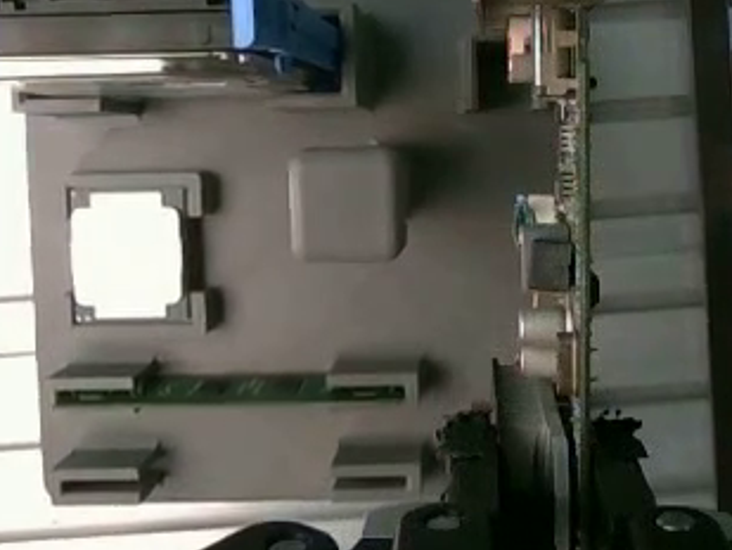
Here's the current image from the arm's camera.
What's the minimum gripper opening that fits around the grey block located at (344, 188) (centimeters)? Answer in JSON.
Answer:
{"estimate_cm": 2.9}
